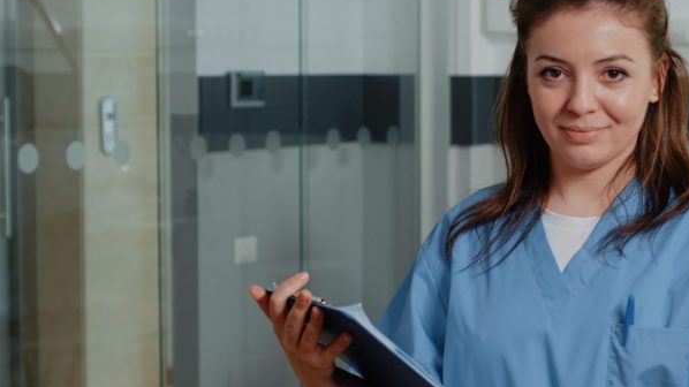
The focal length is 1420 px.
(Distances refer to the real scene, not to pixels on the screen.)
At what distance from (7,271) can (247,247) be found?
2.89 feet

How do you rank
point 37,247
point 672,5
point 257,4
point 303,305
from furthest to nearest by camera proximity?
point 672,5 → point 257,4 → point 37,247 → point 303,305

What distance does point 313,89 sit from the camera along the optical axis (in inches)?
163

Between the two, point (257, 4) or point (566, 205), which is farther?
point (257, 4)

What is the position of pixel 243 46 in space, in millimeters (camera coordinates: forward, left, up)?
(3851, 270, 395)

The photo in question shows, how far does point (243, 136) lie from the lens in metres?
3.89

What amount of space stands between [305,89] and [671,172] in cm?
269

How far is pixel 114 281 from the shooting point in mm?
3506

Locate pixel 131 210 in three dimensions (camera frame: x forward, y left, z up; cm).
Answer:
(354, 52, -4)

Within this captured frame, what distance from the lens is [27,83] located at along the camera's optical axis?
10.5ft

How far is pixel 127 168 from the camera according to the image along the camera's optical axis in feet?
11.5

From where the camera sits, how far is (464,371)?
1418mm

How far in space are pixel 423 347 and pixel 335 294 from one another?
2.82 metres

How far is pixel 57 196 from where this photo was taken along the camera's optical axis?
3316 millimetres

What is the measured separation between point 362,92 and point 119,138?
105 cm

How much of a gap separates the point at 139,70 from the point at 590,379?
2324 millimetres

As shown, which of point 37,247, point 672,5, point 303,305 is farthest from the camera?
point 672,5

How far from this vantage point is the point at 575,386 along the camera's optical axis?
1.37 metres

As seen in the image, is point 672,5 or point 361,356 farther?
point 672,5

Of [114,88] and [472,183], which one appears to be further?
[472,183]

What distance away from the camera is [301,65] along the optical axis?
4072mm

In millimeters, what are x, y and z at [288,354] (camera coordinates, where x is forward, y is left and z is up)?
(1447, 57, -163)

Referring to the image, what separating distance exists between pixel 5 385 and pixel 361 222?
147cm
